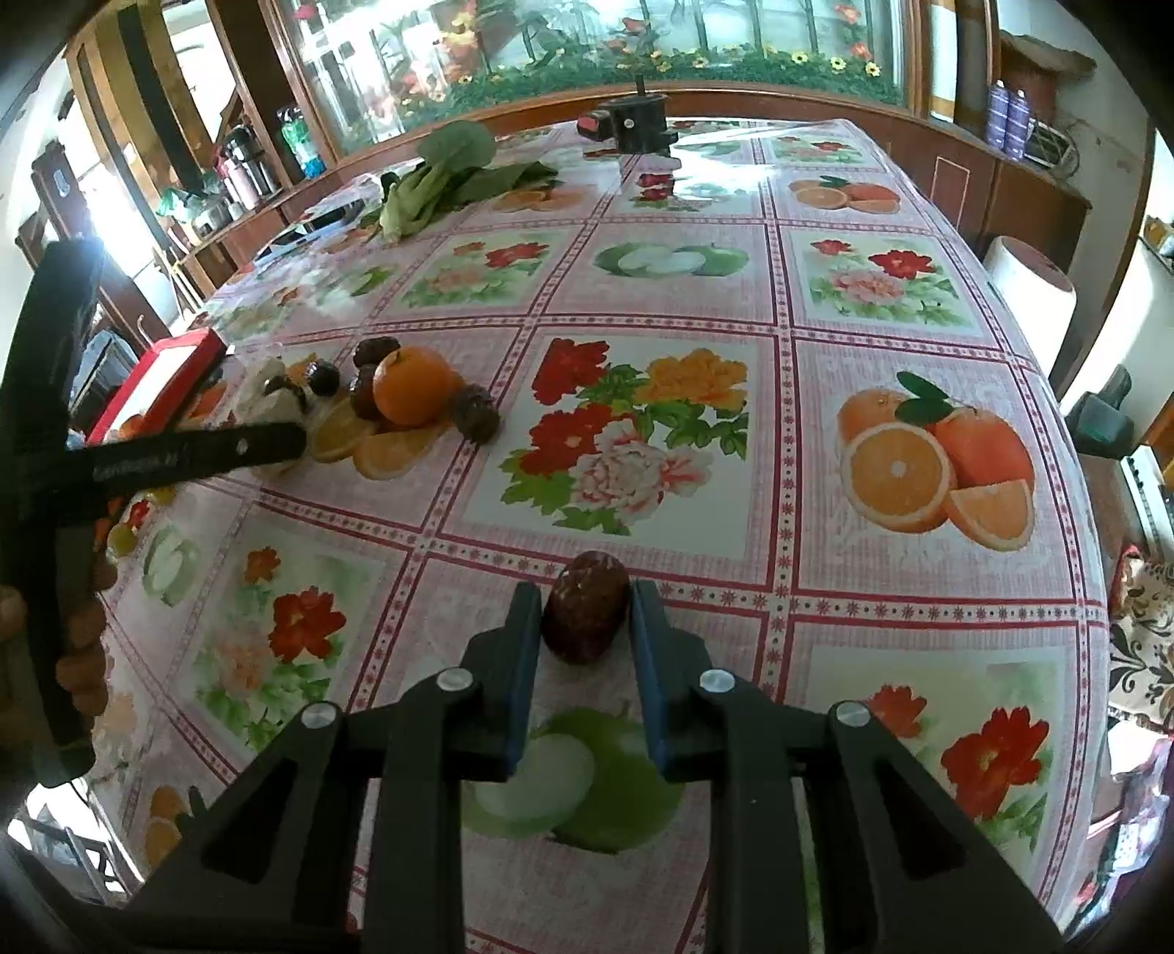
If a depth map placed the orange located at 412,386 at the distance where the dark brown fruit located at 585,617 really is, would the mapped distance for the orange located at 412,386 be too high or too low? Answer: too low
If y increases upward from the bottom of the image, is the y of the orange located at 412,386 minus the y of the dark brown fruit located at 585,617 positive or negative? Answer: positive
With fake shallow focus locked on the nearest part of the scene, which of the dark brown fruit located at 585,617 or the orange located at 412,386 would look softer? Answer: the orange
